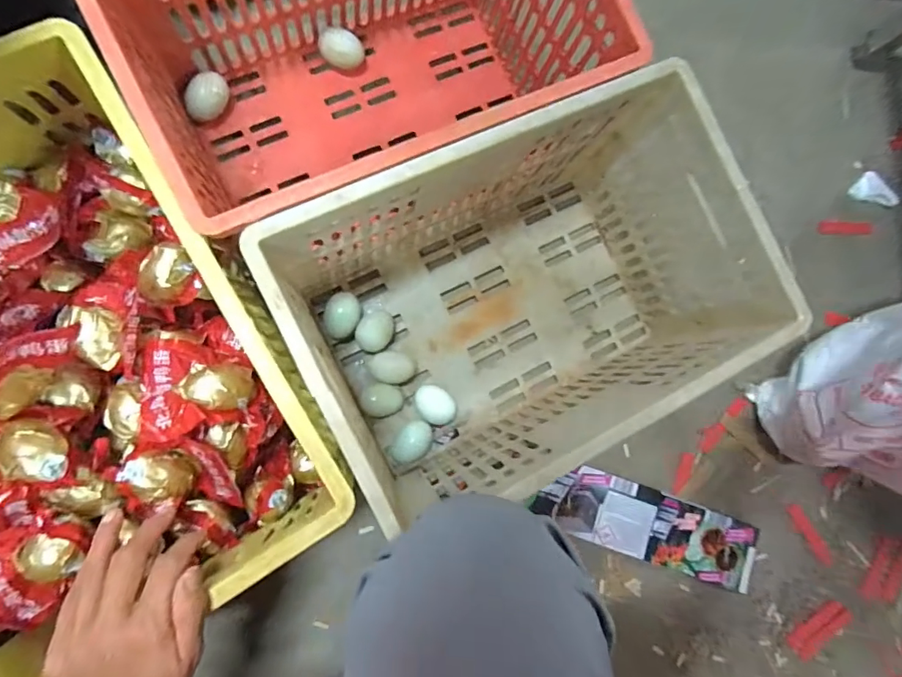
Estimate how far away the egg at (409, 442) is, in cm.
59.6
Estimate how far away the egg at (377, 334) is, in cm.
60.2
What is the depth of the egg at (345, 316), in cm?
59.9
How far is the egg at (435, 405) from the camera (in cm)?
60.7
